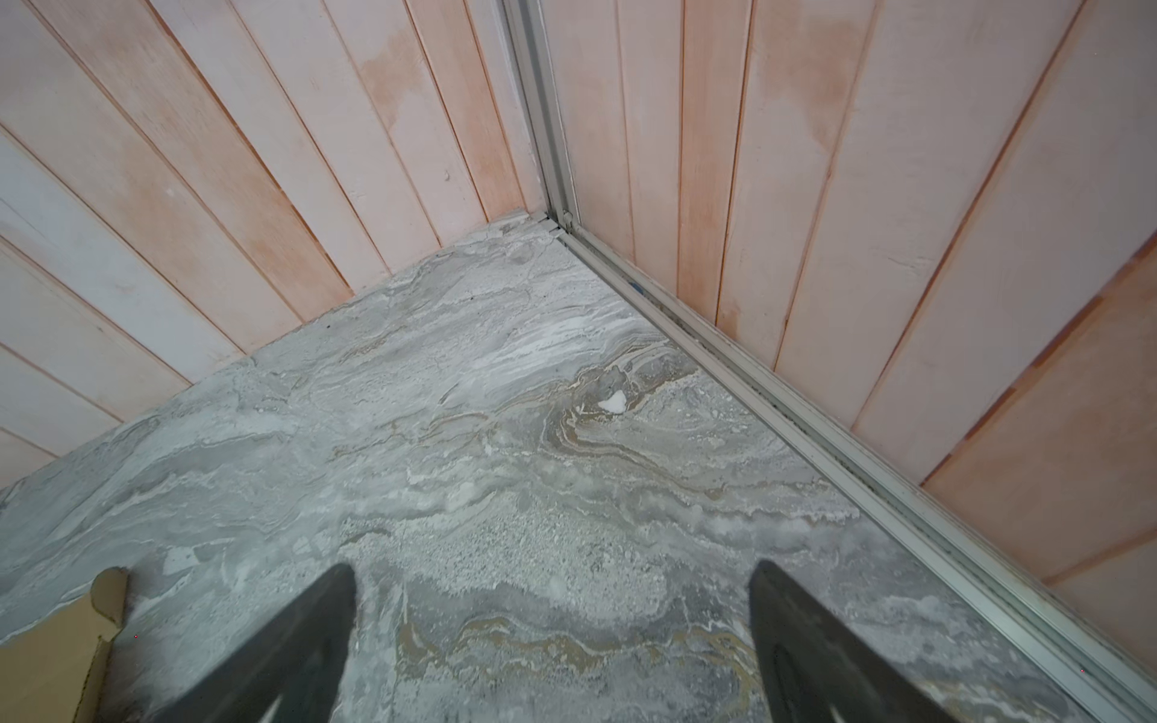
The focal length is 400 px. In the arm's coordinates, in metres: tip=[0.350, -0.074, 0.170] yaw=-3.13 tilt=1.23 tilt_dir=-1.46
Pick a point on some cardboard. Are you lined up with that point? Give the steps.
Cardboard: pixel (70, 638)
Going straight down, the gripper lands at: (627, 676)
Error right in the picture ~ -0.382 m
Error up in the picture ~ 0.030 m
Picture right, in the arm's axes = (cos(yaw), sin(yaw)) = (cos(-3.13), sin(-3.13)) = (-1.000, -0.012)
Picture up, in the arm's axes = (-sin(yaw), cos(yaw)) = (0.012, -1.000)
Move = error right * picture right + error up * picture up = -0.382 * (-1.000, -0.012) + 0.030 * (0.012, -1.000) = (0.382, -0.025) m
Target = tip + move = (0.350, -0.074) + (0.382, -0.025) = (0.732, -0.099) m
Length of the move = sqrt(0.382**2 + (-0.025)**2) = 0.383 m
Lined up (within 0.02 m)? 0.383 >= 0.02, so no
